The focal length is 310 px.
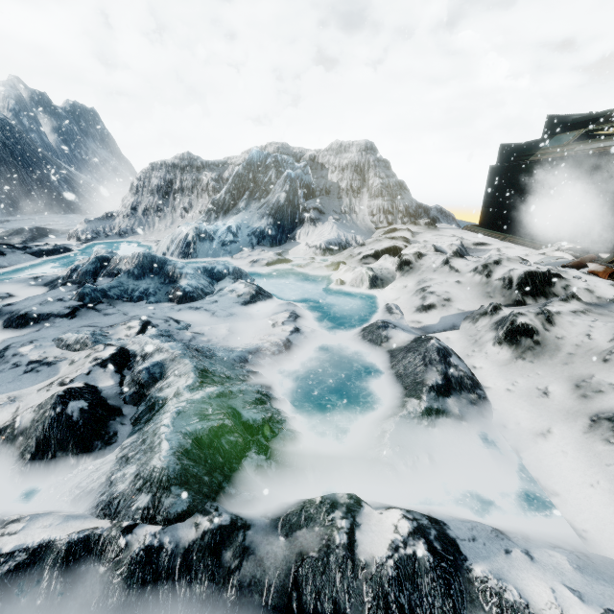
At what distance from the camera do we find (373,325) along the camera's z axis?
6402 millimetres

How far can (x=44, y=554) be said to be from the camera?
257cm

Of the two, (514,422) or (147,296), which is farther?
(147,296)

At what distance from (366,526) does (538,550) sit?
4.86ft

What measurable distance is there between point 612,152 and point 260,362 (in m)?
11.0

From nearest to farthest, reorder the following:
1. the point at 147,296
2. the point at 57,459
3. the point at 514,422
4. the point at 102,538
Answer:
the point at 102,538 < the point at 57,459 < the point at 514,422 < the point at 147,296

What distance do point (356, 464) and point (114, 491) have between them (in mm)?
2506

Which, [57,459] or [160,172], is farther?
[160,172]

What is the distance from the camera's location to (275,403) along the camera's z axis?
4.49m

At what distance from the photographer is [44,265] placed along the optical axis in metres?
13.2

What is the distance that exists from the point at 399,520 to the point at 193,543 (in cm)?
176

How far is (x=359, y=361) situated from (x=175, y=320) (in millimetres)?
4200

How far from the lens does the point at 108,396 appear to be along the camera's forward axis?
167 inches

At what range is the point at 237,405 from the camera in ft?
13.1

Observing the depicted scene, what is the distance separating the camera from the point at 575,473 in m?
3.28

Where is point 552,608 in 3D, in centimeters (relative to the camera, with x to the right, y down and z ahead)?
(174, 214, 217)

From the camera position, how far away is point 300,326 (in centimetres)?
683

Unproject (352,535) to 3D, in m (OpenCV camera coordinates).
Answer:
(0.38, 1.89, 2.54)

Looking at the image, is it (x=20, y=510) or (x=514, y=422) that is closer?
(x=20, y=510)

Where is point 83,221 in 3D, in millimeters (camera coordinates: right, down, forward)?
(-13839, -5327, 19047)

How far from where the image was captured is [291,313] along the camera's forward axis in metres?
7.39

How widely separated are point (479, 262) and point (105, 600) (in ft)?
29.4

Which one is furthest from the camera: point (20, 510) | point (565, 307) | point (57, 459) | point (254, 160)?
point (254, 160)
